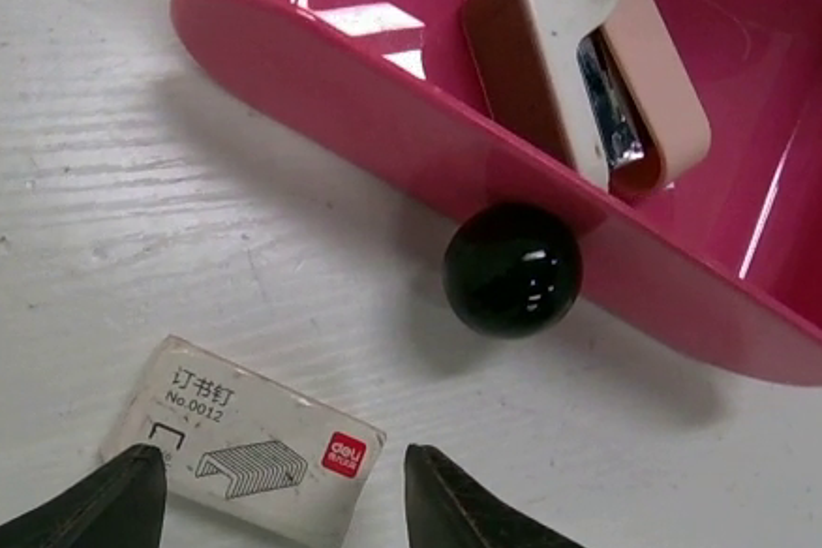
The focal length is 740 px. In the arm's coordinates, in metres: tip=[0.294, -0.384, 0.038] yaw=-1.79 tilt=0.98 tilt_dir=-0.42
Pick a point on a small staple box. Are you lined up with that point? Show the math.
Small staple box: at (254, 466)
Where the gripper would land, going straight down: (261, 454)
Gap right in the picture ~ -0.002 m
Gap up in the picture ~ -0.003 m
Picture right, in the arm's axes = (cos(yaw), sin(yaw)) = (cos(-1.79), sin(-1.79)) = (-0.217, -0.976)
Picture up, in the arm's axes = (-sin(yaw), cos(yaw)) = (0.976, -0.217)
Move = gap right * picture right + gap up * picture up = -0.002 * (-0.217, -0.976) + (-0.003) * (0.976, -0.217) = (-0.002, 0.003) m
Goal = tip + move = (0.294, -0.384) + (-0.002, 0.003) = (0.292, -0.381) m
Distance to move = sqrt((-0.002)**2 + 0.003**2) = 0.004 m
Lined up (within 0.02 m)? 0.004 < 0.02, so yes
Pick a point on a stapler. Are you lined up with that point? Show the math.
Stapler: at (588, 51)
Where the gripper would land, going straight down: (261, 454)
Gap right in the picture ~ 0.067 m
Gap up in the picture ~ 0.089 m
Picture right, in the arm's axes = (cos(yaw), sin(yaw)) = (cos(-1.79), sin(-1.79)) = (-0.217, -0.976)
Picture up, in the arm's axes = (-sin(yaw), cos(yaw)) = (0.976, -0.217)
Move = gap right * picture right + gap up * picture up = 0.067 * (-0.217, -0.976) + 0.089 * (0.976, -0.217) = (0.072, -0.085) m
Goal = tip + move = (0.294, -0.384) + (0.072, -0.085) = (0.366, -0.469) m
Distance to move = sqrt(0.072**2 + (-0.085)**2) = 0.111 m
Lined up (within 0.02 m)? 0.111 >= 0.02, so no
